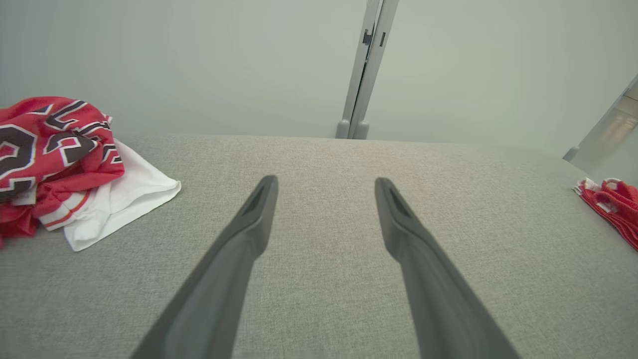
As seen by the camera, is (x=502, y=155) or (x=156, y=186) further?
(x=502, y=155)

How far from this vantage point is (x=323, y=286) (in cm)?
21.2

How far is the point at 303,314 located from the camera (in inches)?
7.59

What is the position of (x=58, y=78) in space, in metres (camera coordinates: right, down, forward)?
(-0.647, -0.233, 0.566)

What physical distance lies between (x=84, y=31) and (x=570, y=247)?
0.98 meters

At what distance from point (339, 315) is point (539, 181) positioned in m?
0.45

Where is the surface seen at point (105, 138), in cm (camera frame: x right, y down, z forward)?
(-22.0, -3.5, 24.3)

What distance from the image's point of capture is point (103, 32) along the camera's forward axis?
52.8 centimetres

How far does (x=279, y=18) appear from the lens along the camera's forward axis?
57.5cm

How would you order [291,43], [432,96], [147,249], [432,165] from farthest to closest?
[432,96] → [291,43] → [432,165] → [147,249]

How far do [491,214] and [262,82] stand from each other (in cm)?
59.8

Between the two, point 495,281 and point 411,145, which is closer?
point 495,281

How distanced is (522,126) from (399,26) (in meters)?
0.64

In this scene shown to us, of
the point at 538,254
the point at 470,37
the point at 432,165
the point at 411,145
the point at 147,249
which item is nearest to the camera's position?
the point at 147,249

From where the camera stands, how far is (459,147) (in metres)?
0.50

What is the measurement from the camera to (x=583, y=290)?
0.25m

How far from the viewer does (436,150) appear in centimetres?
46.2

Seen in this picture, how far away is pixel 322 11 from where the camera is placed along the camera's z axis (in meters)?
0.58

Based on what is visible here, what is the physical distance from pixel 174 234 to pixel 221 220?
0.04m

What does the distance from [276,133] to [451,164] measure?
52.0 cm

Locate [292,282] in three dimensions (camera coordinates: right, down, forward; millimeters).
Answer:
(-23, 96, 211)

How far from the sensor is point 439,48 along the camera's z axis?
2.214 feet
